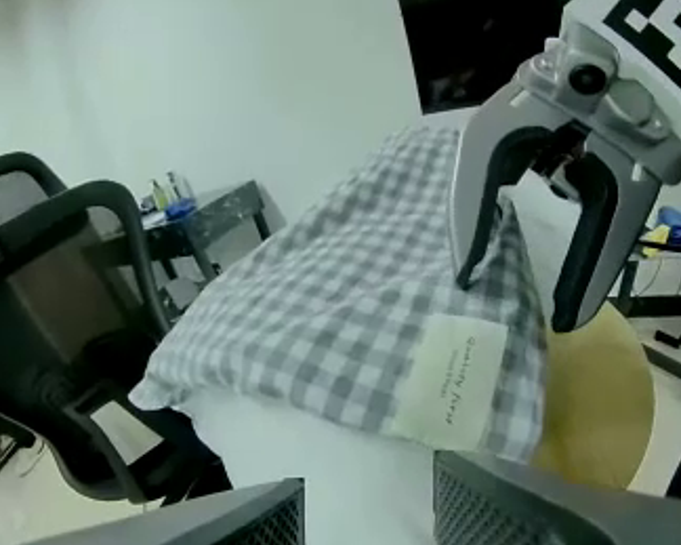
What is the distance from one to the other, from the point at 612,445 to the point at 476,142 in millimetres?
318

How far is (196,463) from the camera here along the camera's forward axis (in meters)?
0.696

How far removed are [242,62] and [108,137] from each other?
3.713ft

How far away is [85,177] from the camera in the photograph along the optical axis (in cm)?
169.3

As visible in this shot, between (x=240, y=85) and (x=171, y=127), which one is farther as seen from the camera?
(x=171, y=127)

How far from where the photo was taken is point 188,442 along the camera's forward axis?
2.149 ft

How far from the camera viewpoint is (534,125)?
5.62 inches

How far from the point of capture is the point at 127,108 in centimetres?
158.0

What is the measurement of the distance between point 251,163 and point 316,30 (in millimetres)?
662

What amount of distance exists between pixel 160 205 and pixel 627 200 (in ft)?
6.788

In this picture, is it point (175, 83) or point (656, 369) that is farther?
point (175, 83)

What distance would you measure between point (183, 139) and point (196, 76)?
338mm

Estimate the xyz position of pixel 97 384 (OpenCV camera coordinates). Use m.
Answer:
(-0.473, 0.203, 0.516)

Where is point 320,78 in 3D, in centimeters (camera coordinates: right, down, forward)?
(-8.8, -78.1, 120.0)

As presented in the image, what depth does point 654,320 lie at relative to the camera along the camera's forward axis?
42.03 inches

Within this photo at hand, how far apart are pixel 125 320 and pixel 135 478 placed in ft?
1.214

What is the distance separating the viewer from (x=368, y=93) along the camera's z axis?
3.828 ft

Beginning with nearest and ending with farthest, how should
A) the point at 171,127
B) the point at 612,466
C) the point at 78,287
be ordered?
the point at 612,466, the point at 78,287, the point at 171,127

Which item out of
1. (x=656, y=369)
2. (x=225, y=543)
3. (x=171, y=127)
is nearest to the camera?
(x=225, y=543)

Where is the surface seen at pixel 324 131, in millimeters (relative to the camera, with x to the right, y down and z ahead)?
(-71, -596, 1307)

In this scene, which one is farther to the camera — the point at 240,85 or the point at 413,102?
the point at 240,85

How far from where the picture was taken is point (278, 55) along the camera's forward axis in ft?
3.941

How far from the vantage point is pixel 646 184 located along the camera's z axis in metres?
0.122
